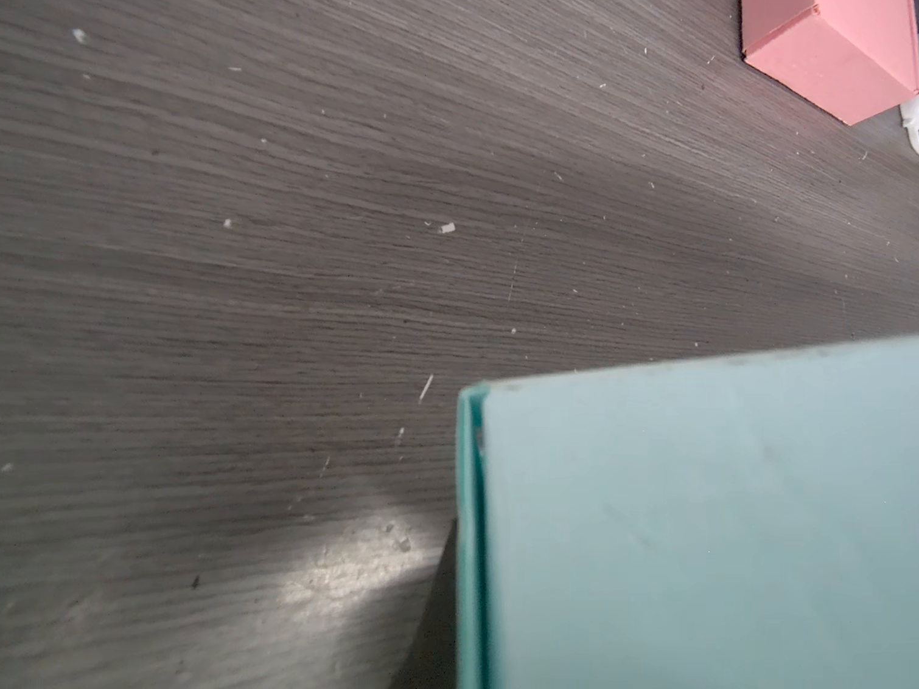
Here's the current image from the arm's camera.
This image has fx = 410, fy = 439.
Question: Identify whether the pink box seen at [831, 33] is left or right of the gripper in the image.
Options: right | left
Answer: right

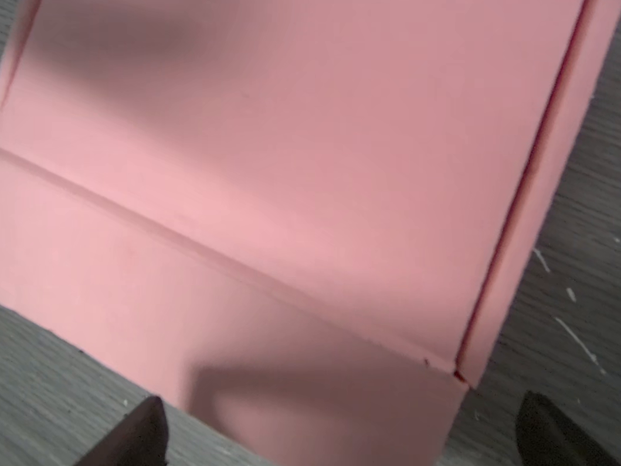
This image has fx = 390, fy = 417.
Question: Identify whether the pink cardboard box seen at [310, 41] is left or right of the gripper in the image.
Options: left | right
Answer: left

